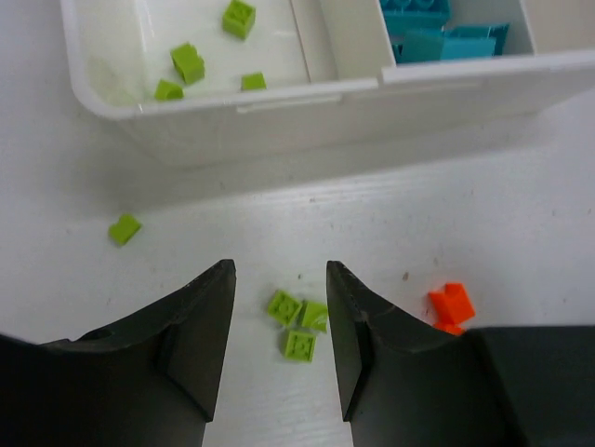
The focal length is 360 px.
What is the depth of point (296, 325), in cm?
21.8
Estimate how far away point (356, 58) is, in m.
0.211
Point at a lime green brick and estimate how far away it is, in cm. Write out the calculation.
Position in the image: (300, 345)
Edge pixels: (297, 360), (303, 332)
Apparent size = √((303 - 297)² + (360 - 332)²) = 29 px
Real size ≈ 1.6 cm
Depth = focal length × real size / apparent size = 360 × 1.6 / 29 = 19.9 cm
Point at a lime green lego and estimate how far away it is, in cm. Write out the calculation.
Position in the image: (189, 64)
Edge pixels: (176, 69), (201, 57)
Apparent size = √((201 - 176)² + (69 - 57)²) = 28 px
Real size ≈ 1.6 cm
Depth = focal length × real size / apparent size = 360 × 1.6 / 28 = 20.6 cm
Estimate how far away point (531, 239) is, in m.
0.259
